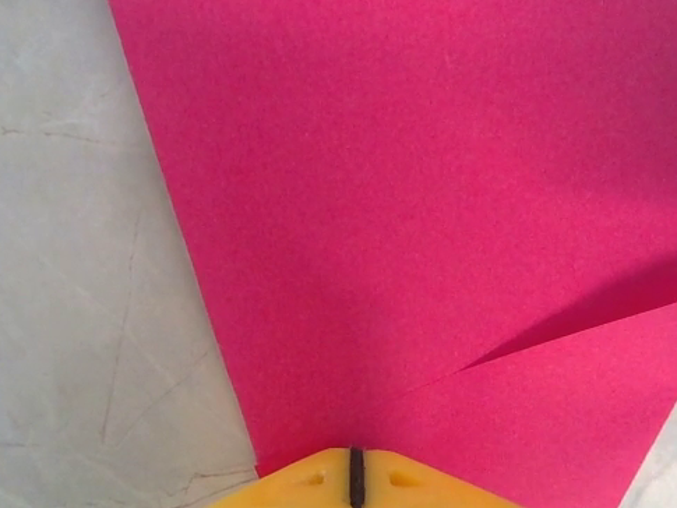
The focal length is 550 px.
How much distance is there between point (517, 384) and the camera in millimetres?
97

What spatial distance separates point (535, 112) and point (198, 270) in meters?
0.06

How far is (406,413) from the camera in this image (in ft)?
0.31

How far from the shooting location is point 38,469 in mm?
83

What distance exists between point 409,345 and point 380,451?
0.02m

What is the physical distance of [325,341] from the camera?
0.296 ft

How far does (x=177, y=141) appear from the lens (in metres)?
0.08

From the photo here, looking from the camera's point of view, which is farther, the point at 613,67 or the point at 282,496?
the point at 613,67

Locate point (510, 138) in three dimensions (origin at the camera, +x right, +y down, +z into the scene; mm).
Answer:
(29, -20, 93)

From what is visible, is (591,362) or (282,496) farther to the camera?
(591,362)

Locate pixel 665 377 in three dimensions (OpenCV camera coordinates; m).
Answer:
(0.064, 0.024, 0.103)

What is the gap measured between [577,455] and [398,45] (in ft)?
0.26

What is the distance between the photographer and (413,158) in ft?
0.30

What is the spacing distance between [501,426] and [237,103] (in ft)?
0.23

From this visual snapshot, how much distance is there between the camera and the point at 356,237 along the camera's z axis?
0.09 meters

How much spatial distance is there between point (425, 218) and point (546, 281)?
26 millimetres

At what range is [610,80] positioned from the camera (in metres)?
0.10

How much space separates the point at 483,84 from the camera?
0.09 meters

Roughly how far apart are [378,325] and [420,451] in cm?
2.4

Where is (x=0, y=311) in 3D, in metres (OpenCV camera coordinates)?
(-0.049, 0.008, 0.080)
